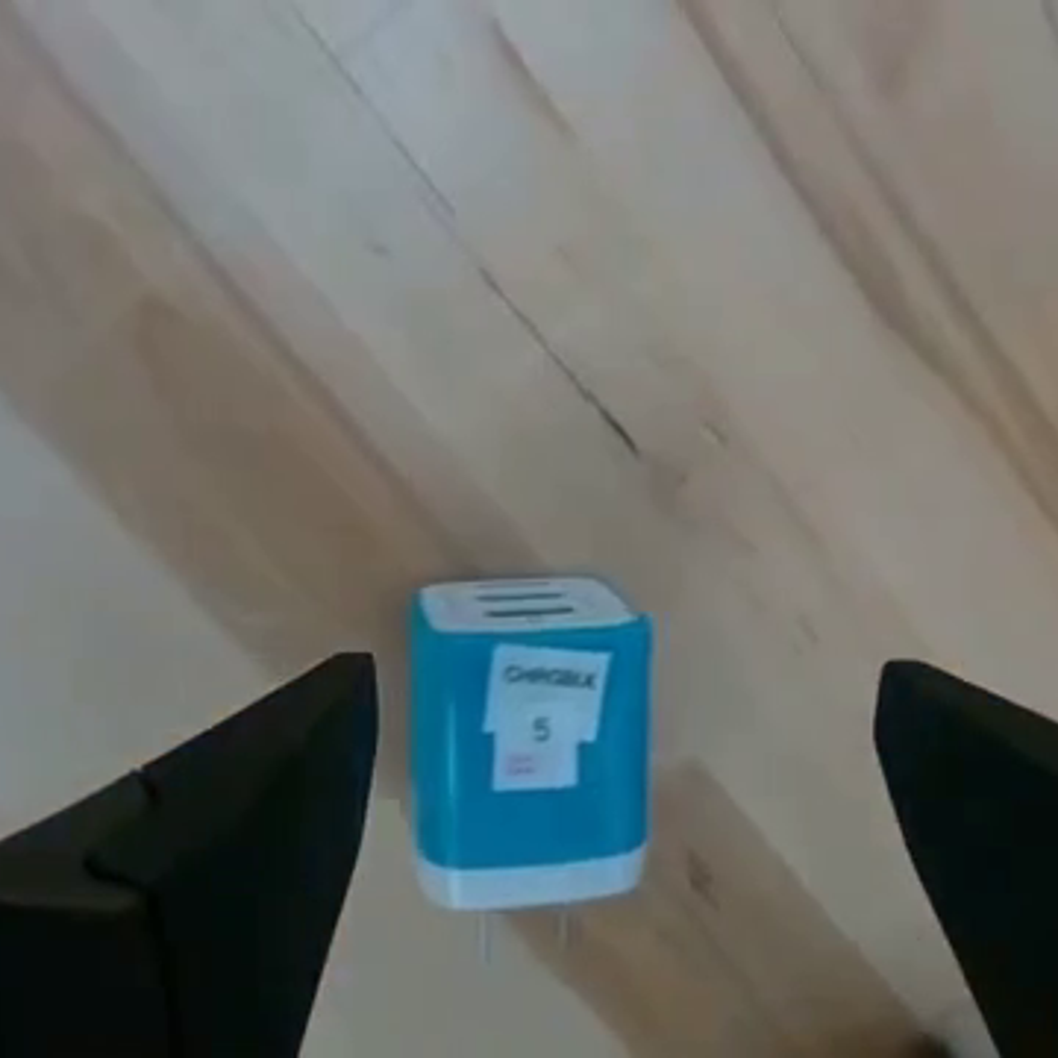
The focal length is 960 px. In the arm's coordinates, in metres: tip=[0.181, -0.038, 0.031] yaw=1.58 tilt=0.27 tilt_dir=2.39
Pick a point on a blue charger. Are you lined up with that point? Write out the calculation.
Blue charger: at (524, 733)
Where the gripper would land: (602, 656)
Error right in the picture ~ -0.010 m
Error up in the picture ~ -0.010 m
Picture right, in the arm's axes = (cos(yaw), sin(yaw)) = (cos(1.58), sin(1.58)) = (-0.009, 1.000)
Picture up, in the arm's axes = (-sin(yaw), cos(yaw)) = (-1.000, -0.009)
Move = error right * picture right + error up * picture up = -0.010 * (-0.009, 1.000) + (-0.010) * (-1.000, -0.009) = (0.010, -0.010) m
New position = tip + move = (0.181, -0.038) + (0.010, -0.010) = (0.191, -0.048) m
Length of the move = sqrt(0.010**2 + (-0.010)**2) = 0.014 m
Lined up (within 0.02 m)? 0.014 < 0.02, so yes
